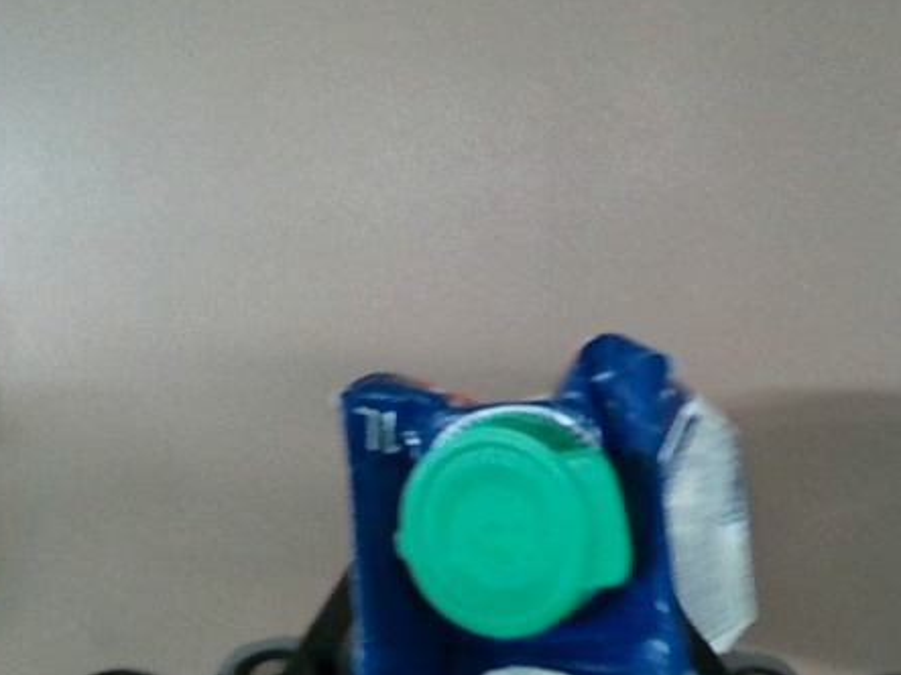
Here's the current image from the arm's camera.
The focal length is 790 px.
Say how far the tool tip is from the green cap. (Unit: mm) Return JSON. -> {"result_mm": 66}
